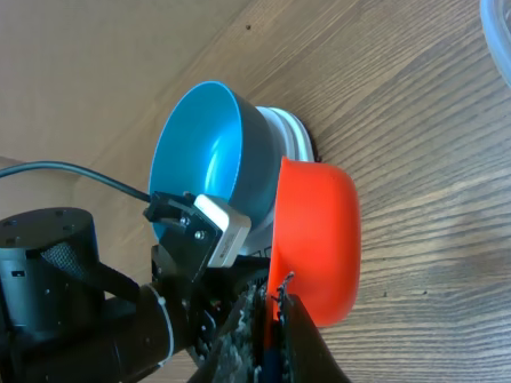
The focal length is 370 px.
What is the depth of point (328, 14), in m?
0.411
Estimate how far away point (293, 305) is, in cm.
8.1
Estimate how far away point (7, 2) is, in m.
0.508
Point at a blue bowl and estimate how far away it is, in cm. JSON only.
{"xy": [217, 156], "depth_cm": 42.8}
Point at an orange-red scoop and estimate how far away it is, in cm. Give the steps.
Pixel: (317, 233)
Edge pixels: (273, 239), (361, 247)
Size in the image = sqrt((361 - 273)^2 + (247 - 239)^2) = 88 px
Actual size ≈ 2.8 cm
Distance from the camera = focal length * actual size / size in the image = 370 * 2.8 / 88 = 11.8 cm
